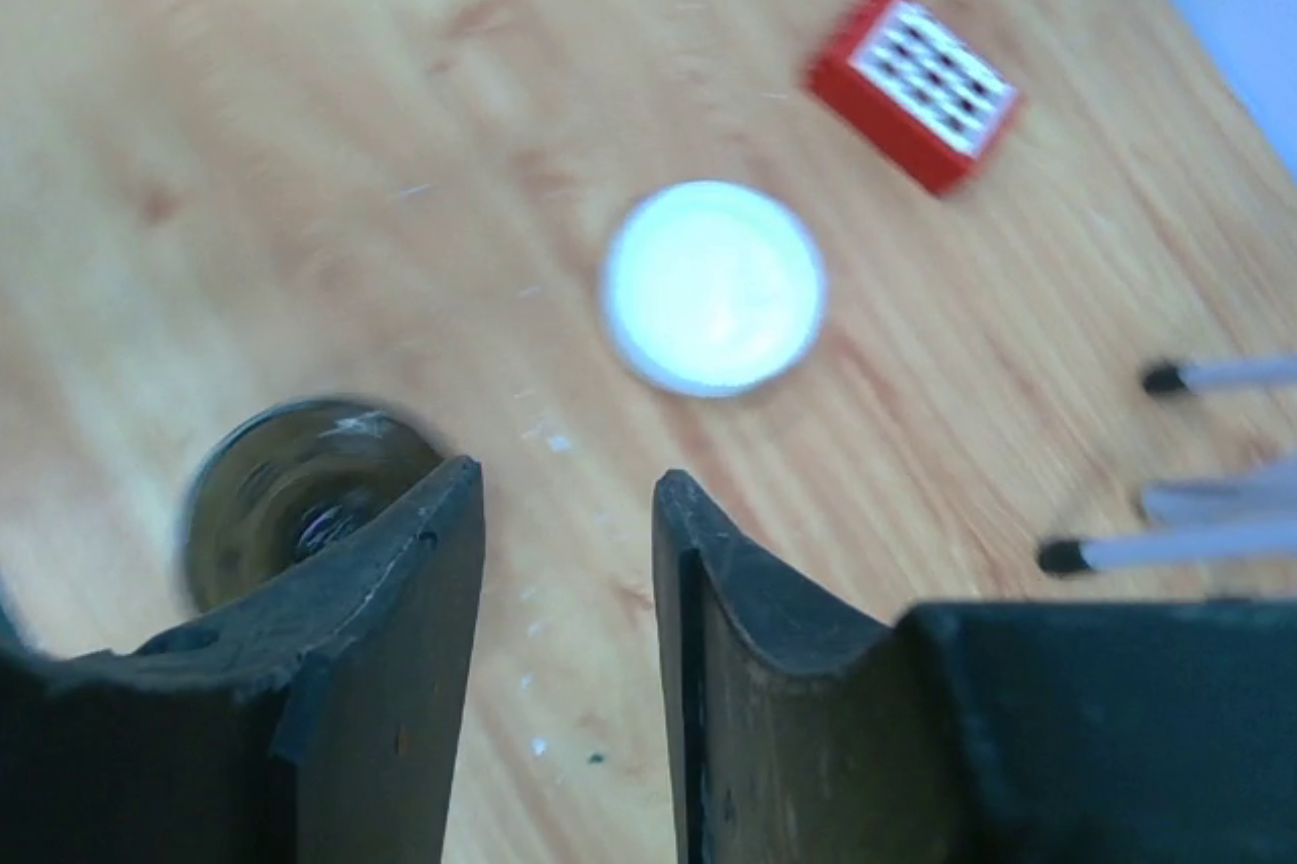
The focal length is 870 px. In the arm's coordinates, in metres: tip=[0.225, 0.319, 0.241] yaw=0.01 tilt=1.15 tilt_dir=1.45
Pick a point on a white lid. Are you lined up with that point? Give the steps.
White lid: pixel (713, 266)
Going straight down, the gripper lands at: (446, 552)
Error right in the picture ≈ 0.108 m
Error up in the picture ≈ 0.123 m
Picture right, in the arm's axes = (cos(yaw), sin(yaw)) = (cos(0.01), sin(0.01)) = (1.000, 0.010)
Picture up, in the arm's axes = (-sin(yaw), cos(yaw)) = (-0.010, 1.000)
Move = error right * picture right + error up * picture up = 0.108 * (1.000, 0.010) + 0.123 * (-0.010, 1.000) = (0.107, 0.124) m
New position = tip + move = (0.225, 0.319) + (0.107, 0.124) = (0.332, 0.443) m
Distance to move = sqrt(0.107^2 + 0.124^2) = 0.164 m
Lined up (within 0.02 m)? 0.164 >= 0.02, so no
